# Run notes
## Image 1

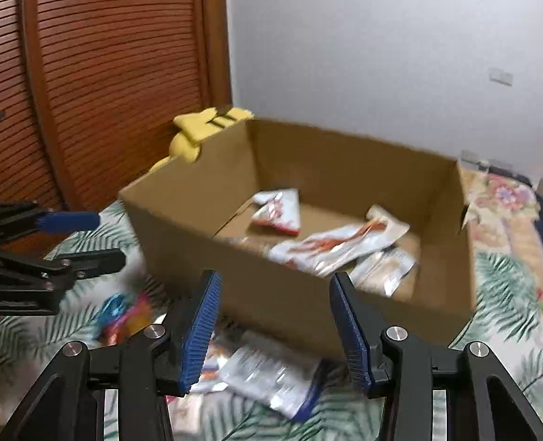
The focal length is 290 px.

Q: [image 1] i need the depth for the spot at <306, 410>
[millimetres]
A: 199 mm
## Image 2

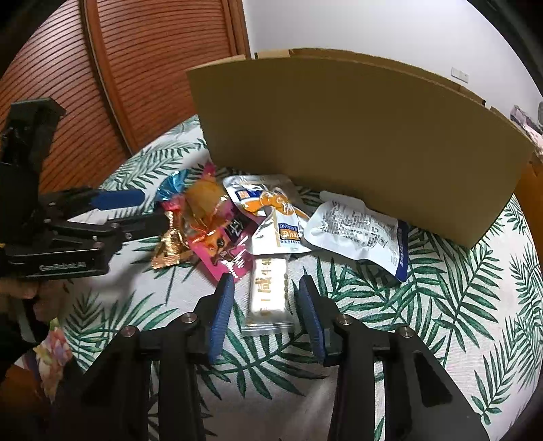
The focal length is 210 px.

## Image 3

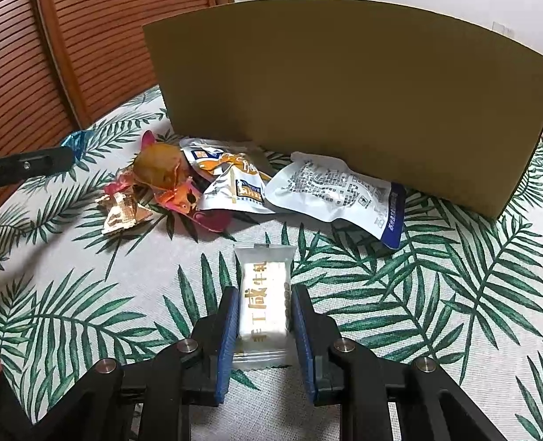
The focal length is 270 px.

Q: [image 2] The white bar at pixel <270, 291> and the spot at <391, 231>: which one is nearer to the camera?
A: The white bar at pixel <270, 291>
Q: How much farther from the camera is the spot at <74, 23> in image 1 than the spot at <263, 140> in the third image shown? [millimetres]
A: 295 mm
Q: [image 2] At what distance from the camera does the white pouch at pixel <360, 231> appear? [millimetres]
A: 139 mm
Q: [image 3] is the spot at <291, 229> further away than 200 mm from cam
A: No
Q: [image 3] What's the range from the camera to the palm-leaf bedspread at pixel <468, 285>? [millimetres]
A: 122 mm
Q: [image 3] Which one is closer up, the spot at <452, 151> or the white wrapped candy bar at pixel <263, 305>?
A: The white wrapped candy bar at pixel <263, 305>
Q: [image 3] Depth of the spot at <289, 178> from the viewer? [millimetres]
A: 169 mm
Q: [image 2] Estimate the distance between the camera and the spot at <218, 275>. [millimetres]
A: 143 mm
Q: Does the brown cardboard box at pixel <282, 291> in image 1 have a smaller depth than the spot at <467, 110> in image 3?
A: No
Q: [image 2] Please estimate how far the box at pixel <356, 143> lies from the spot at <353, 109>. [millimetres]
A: 26 mm
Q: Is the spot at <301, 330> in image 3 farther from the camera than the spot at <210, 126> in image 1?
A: No
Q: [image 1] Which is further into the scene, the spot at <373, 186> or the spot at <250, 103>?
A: The spot at <250, 103>
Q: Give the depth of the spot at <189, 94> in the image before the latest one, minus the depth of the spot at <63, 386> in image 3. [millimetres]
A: 642 mm
